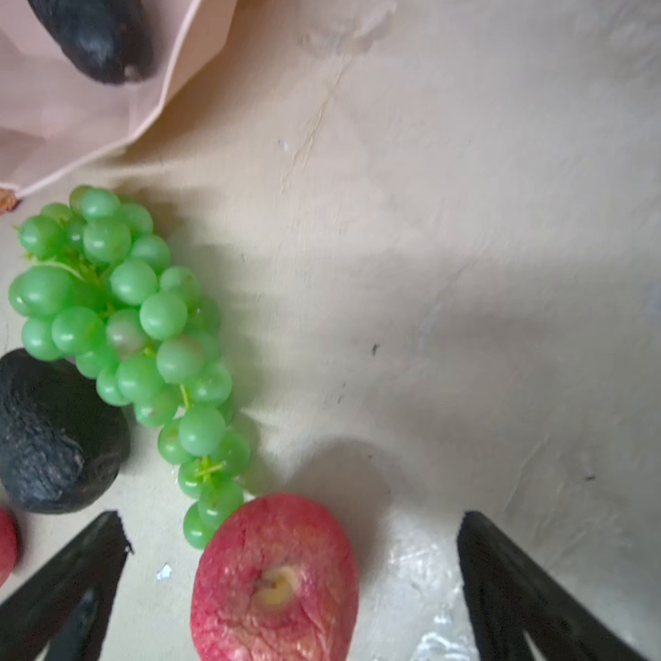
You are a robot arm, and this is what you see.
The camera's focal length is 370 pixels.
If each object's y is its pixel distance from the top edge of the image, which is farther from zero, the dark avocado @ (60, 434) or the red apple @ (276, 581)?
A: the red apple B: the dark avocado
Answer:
A
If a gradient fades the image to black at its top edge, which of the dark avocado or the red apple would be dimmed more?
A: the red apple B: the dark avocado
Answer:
B
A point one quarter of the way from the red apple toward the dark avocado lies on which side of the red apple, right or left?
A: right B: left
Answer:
B
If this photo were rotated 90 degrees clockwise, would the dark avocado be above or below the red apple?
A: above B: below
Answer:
A
